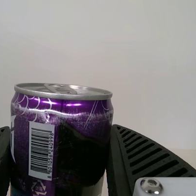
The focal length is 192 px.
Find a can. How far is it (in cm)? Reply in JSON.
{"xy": [64, 162], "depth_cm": 9.0}
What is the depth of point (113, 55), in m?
0.271
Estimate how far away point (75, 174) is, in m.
0.093
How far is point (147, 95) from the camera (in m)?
0.311
